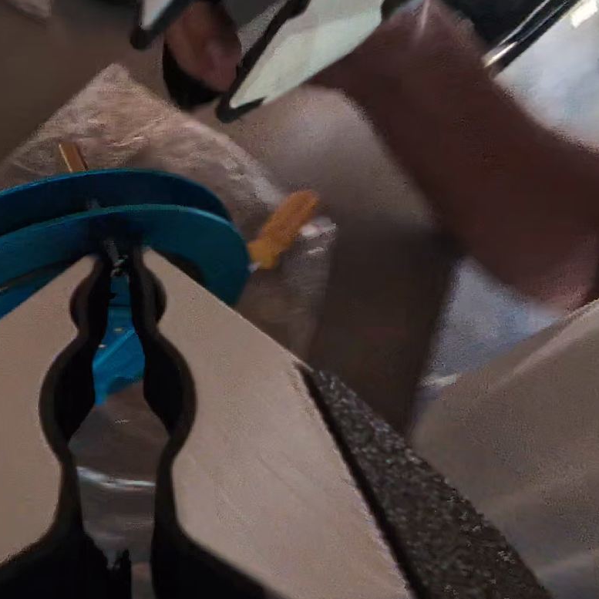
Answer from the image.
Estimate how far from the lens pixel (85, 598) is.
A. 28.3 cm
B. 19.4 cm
B
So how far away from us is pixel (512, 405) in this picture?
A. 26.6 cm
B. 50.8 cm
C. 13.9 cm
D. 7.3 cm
A
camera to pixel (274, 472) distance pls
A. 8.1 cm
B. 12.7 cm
A
